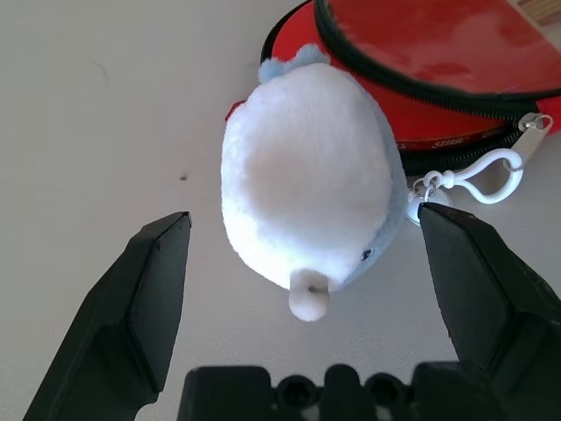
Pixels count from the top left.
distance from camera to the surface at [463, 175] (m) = 0.18
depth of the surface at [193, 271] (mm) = 184
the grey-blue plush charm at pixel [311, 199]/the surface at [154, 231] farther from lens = grey-blue plush charm at pixel [311, 199]
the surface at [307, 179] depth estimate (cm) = 14
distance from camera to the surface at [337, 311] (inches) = 7
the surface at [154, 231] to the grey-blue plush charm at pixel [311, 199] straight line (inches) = 2
